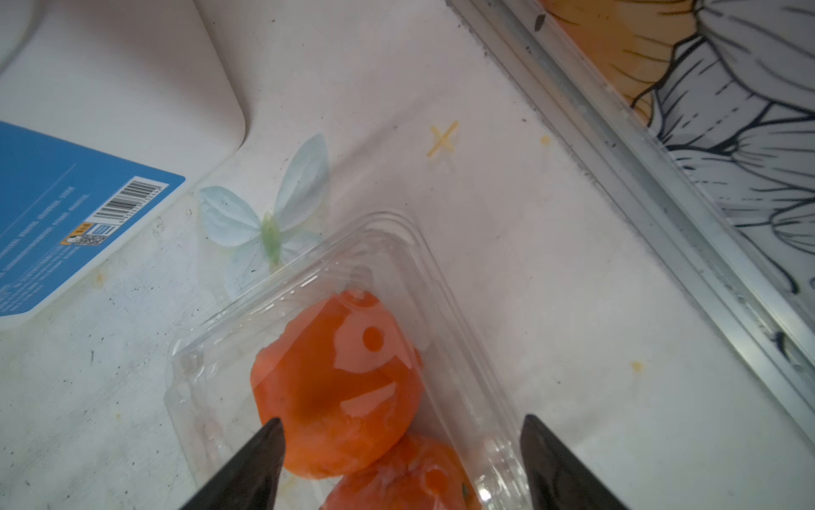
forward distance from fingertips along the tool axis to the orange fruit at 335,378 ... 2.5 centimeters
the orange fruit at 335,378 lateral side relative to the gripper ... Left
the container at 327,271 camera range ... 19.3 centimeters
required lateral move for the container at 327,271 ... Left
